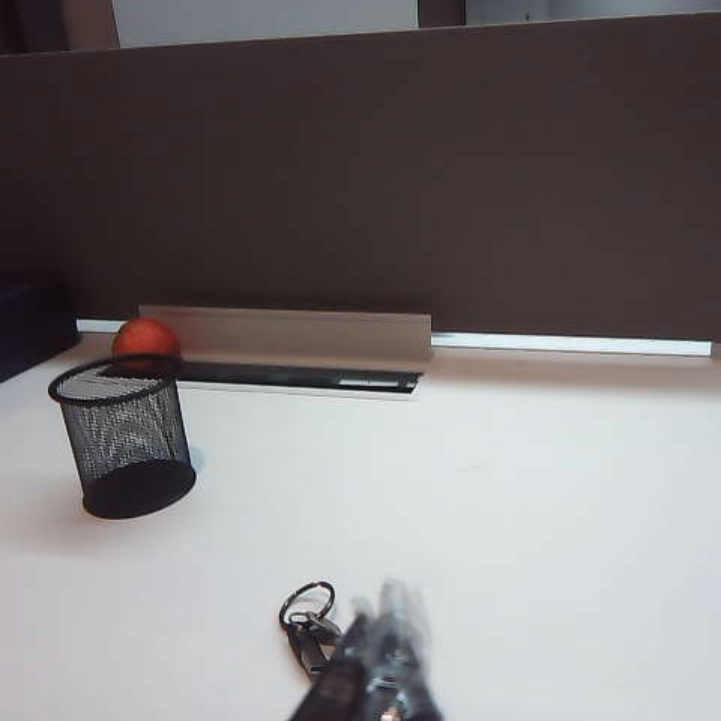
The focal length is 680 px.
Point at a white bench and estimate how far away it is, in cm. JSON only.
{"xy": [628, 511], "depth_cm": 49.5}
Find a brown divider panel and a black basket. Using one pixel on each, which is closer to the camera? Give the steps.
Brown divider panel: at (448, 181), depth ≈ 72.8 cm
Black basket: at (125, 439), depth ≈ 49.8 cm
Compare the depths: 49.8 < 72.8
Answer: black basket
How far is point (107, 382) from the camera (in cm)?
52.9
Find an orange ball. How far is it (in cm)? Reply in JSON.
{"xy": [144, 340], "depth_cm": 77.7}
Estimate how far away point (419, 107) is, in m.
0.704
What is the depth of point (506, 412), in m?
0.652
